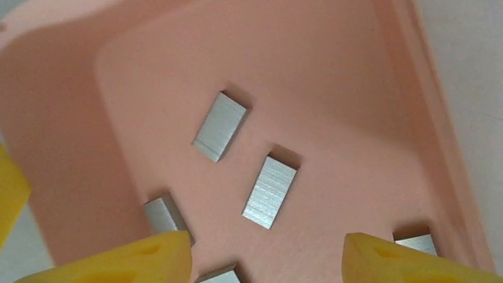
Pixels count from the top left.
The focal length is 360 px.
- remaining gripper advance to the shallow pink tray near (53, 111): 5.2 cm
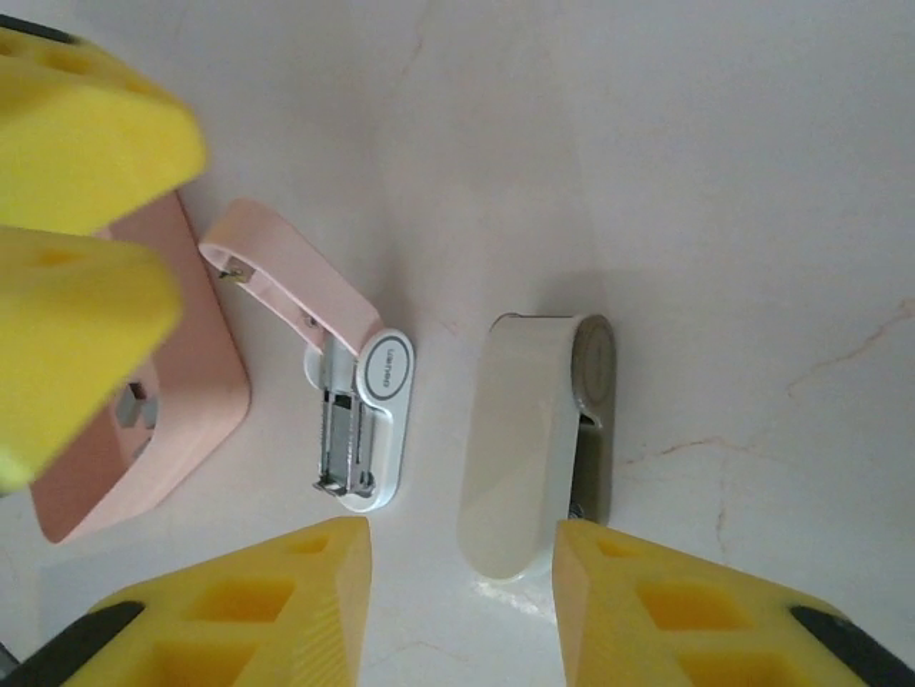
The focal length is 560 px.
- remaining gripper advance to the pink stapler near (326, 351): 9.4 cm
